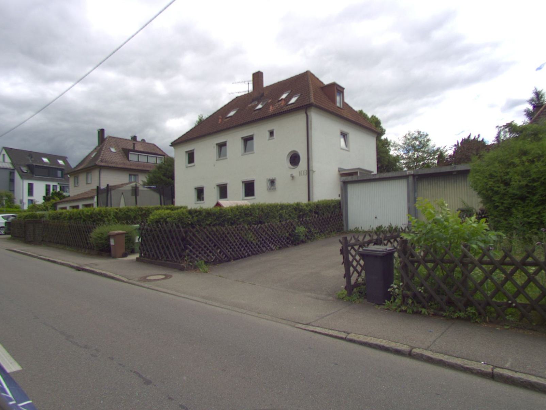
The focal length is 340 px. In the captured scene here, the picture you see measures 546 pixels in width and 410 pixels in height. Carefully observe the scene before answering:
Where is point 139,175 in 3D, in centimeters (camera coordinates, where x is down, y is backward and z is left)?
(-340, -4050, 1597)

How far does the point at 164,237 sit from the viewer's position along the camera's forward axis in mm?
10035

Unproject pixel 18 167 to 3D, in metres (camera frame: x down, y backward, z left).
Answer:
(-6.70, -61.50, 46.48)

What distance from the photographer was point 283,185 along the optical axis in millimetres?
19796

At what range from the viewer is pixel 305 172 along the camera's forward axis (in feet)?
61.7

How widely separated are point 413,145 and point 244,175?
1507 inches

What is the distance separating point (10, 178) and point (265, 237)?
6764cm

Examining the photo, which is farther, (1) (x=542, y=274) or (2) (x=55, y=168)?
(2) (x=55, y=168)

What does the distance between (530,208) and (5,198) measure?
62.6m

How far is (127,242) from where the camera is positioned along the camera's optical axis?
12.5m

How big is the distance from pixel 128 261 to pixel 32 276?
8.48 ft

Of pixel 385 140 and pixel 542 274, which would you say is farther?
pixel 385 140

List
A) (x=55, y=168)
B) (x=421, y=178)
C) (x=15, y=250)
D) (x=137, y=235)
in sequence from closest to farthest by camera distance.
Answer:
(x=137, y=235)
(x=421, y=178)
(x=15, y=250)
(x=55, y=168)

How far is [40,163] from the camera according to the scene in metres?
66.2

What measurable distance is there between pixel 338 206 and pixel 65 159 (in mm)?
74504

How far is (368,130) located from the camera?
24.0 m

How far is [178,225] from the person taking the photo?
9801 millimetres

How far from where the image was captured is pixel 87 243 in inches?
526

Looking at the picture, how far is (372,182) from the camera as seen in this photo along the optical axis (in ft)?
48.9

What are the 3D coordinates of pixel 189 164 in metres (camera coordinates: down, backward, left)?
(-3.09, -26.91, 6.67)

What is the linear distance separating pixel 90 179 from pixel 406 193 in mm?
35221

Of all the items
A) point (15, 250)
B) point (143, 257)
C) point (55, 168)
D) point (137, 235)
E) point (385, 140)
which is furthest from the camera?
point (55, 168)

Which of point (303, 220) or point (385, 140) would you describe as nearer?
point (303, 220)
